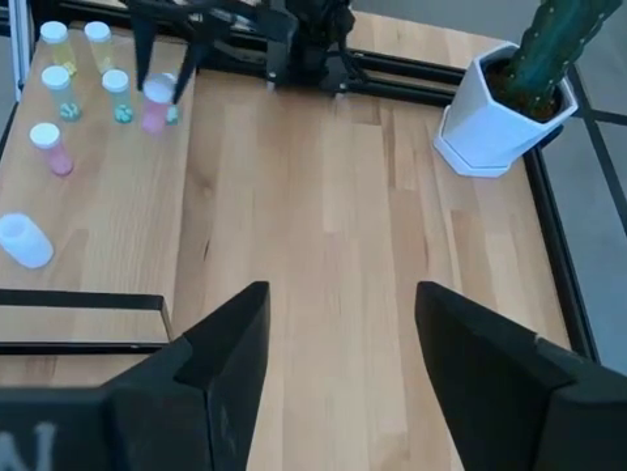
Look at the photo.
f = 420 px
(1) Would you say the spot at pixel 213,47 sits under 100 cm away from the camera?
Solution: Yep.
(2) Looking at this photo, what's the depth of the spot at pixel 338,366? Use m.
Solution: 0.485 m.
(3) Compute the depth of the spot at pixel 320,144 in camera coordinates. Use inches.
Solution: 24.2 in.
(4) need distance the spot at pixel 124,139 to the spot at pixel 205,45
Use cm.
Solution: 20.6 cm.
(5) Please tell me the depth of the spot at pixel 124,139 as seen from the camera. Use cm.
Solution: 48.9 cm.
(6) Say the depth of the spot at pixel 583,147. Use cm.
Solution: 212.2 cm.
